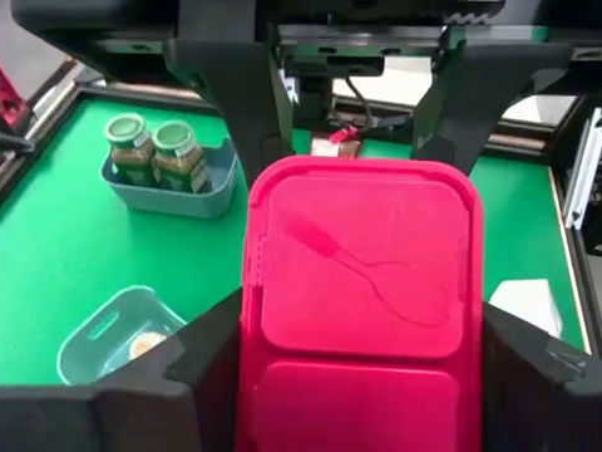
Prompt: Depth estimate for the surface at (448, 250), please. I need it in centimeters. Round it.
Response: 8

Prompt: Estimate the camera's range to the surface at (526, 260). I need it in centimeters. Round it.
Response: 49

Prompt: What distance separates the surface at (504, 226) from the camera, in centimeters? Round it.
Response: 52

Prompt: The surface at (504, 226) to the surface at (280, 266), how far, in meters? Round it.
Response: 0.52

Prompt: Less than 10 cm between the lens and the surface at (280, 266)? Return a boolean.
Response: true

